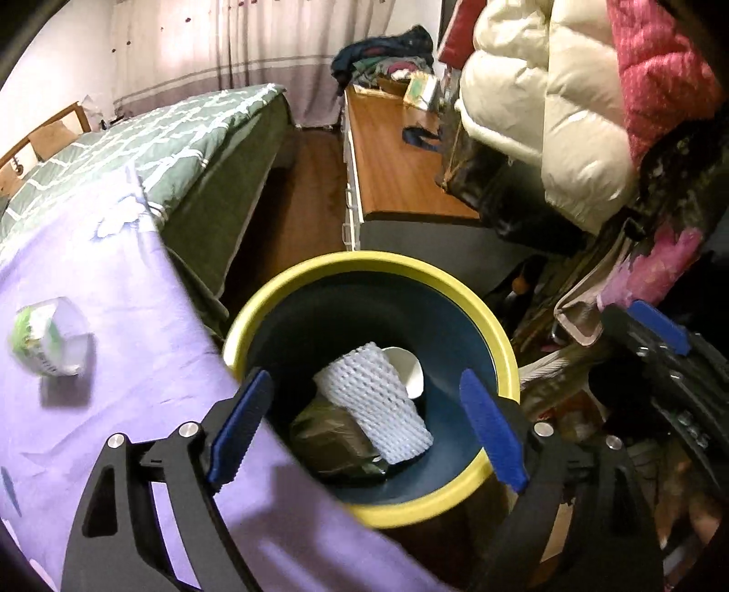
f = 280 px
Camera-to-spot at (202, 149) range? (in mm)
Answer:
Depth: 698 mm.
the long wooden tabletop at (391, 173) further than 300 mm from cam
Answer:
yep
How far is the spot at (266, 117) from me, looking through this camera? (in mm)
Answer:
About 1209 mm from the camera.
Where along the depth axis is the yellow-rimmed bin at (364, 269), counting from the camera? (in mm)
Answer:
That's 272 mm.
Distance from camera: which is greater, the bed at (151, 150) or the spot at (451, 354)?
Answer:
The bed at (151, 150) is more distant.
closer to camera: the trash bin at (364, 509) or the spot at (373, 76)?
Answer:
It's the trash bin at (364, 509).
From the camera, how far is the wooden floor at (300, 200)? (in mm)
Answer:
About 1592 mm.
